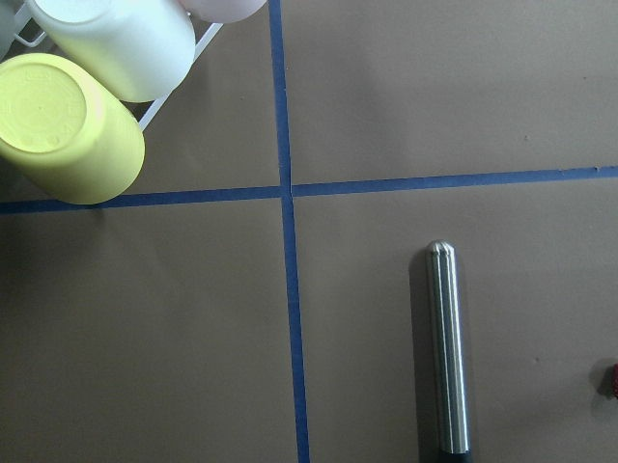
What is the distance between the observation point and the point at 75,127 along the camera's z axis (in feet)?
0.714

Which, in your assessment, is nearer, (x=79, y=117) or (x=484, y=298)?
(x=79, y=117)

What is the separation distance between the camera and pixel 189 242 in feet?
1.224

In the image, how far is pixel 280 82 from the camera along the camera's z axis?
371 millimetres

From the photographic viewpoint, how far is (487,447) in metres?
0.387

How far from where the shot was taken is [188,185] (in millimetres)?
372

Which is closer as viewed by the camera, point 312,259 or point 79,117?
point 79,117

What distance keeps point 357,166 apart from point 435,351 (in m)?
0.168

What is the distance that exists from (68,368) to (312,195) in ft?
0.819

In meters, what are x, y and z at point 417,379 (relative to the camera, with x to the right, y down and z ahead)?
(0.092, 0.124, 0.383)

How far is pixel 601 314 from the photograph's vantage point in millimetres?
387

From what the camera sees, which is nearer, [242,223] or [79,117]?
[79,117]

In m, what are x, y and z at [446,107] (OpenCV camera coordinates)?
(0.115, -0.106, 0.377)

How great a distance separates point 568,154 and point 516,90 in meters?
0.071

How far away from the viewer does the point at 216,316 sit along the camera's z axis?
14.80 inches

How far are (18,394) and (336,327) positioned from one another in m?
0.271

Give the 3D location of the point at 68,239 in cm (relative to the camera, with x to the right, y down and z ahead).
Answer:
(-19.9, 0.5, 37.0)

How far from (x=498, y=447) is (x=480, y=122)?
27.9 centimetres

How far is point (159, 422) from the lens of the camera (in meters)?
0.377

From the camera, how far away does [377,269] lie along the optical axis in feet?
1.244

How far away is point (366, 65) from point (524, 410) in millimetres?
325
